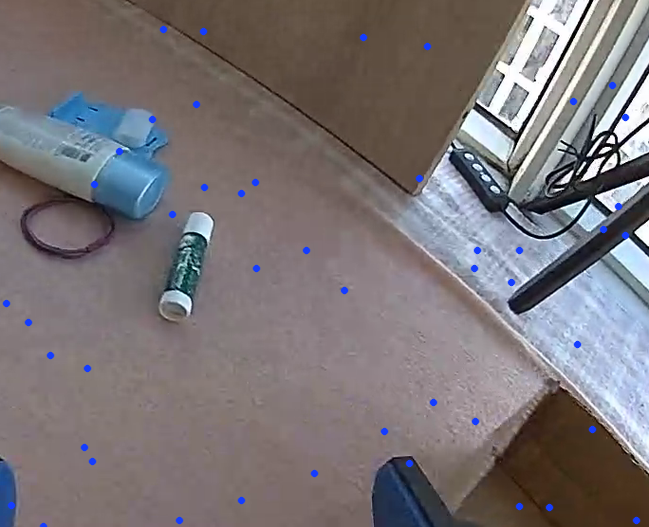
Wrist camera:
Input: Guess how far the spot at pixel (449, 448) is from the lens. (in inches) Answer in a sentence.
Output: Seen from the camera, the spot at pixel (449, 448) lies at a depth of 11.5 inches.
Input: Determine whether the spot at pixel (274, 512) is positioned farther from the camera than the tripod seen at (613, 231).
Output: No
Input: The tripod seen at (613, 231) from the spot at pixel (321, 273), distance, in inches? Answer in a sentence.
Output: The estimated distance from the spot at pixel (321, 273) to the tripod seen at (613, 231) is 8.0 inches.
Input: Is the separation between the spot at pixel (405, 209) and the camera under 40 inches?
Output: Yes
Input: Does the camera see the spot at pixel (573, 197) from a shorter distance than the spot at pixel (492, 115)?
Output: Yes
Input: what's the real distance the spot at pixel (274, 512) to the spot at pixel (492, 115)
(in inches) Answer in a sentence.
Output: Going straight from the spot at pixel (274, 512) to the spot at pixel (492, 115) covers 17.0 inches.
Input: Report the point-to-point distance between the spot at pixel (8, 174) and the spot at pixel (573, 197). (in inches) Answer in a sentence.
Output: The estimated distance from the spot at pixel (573, 197) to the spot at pixel (8, 174) is 16.4 inches.
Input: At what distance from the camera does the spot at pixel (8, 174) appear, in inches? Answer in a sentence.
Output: The spot at pixel (8, 174) lies at roughly 12.5 inches from the camera.
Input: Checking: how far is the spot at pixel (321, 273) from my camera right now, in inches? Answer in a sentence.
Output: The spot at pixel (321, 273) sits 13.7 inches from the camera.
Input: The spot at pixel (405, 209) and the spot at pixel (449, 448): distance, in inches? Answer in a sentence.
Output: The direct distance between the spot at pixel (405, 209) and the spot at pixel (449, 448) works out to 7.5 inches.
